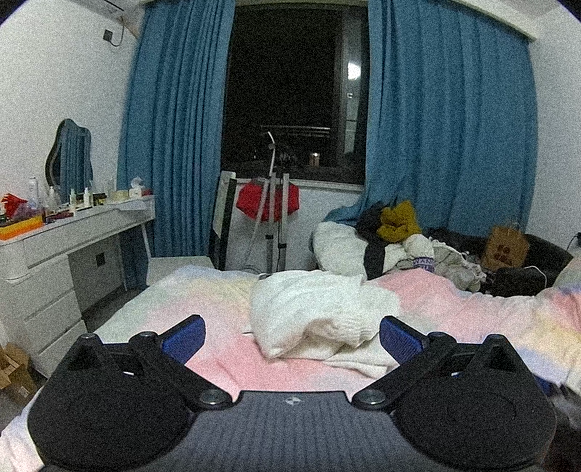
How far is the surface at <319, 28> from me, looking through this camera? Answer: 1.52 m
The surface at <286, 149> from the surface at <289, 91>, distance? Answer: 0.71 m
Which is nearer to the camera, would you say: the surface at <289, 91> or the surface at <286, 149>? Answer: the surface at <286, 149>
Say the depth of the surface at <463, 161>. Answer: 1.44 m
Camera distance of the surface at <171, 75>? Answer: 1.62 m
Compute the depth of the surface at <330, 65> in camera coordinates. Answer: 1.61 m
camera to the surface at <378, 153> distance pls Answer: 1.50 m
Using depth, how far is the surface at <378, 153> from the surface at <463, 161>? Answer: 0.58 m
